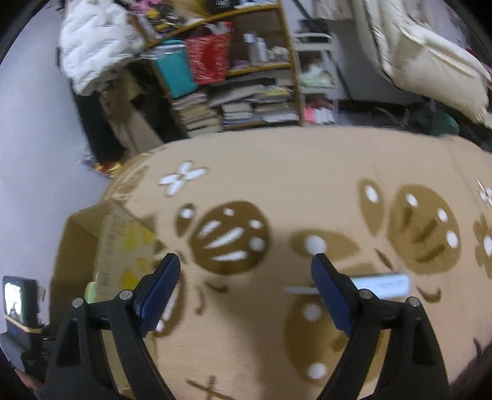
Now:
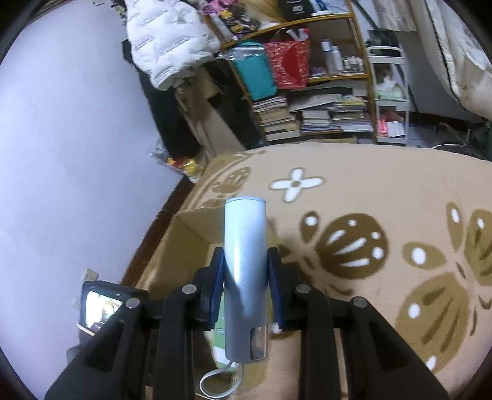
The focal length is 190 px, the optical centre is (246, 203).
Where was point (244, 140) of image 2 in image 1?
[167, 140]
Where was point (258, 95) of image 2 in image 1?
[178, 92]
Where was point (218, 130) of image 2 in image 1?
[140, 132]
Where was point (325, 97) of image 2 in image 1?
[246, 89]
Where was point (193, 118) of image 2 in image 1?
[116, 121]
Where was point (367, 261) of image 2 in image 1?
[243, 253]
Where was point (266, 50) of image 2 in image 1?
[186, 47]
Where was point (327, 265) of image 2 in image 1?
[200, 260]
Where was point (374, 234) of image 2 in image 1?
[253, 222]
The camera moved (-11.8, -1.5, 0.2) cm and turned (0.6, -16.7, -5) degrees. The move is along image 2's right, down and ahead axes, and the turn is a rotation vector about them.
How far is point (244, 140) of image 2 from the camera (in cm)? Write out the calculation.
Match in image 1: (167, 140)
Lens distortion: too large to triangulate
Estimated depth ≈ 113.9 cm
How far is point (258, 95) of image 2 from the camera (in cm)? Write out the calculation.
Match in image 1: (178, 92)
Lens distortion: too large to triangulate
Estimated depth ≈ 88.3 cm
